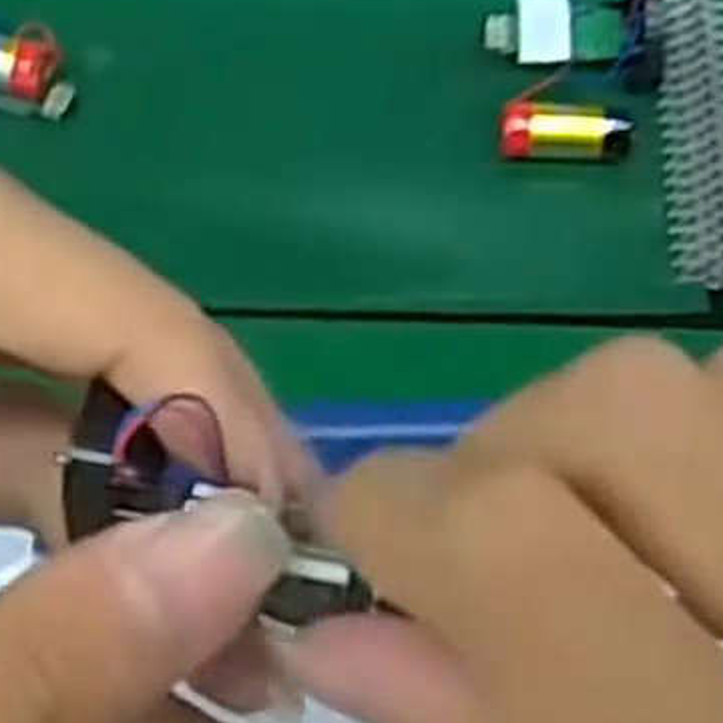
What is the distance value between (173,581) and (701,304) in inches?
10.37

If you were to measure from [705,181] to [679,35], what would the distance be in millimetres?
54

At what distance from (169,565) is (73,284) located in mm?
32

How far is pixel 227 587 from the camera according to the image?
15.9 cm

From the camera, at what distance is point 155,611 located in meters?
0.160

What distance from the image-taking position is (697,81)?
0.425 meters

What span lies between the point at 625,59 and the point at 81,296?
0.956 feet

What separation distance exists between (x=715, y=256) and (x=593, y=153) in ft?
0.149

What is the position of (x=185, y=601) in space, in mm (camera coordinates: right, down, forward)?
(-19, 26, 159)

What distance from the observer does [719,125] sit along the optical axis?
0.419 meters

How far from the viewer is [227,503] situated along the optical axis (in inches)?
6.22

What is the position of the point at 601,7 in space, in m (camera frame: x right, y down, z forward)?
(0.070, -0.104, 0.415)

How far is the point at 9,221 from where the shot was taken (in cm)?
15.2

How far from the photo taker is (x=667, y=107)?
1.383 feet

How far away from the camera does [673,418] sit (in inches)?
5.61

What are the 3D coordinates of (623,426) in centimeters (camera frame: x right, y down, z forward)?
(2.6, 0.7, 14.4)

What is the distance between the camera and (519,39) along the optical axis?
413mm
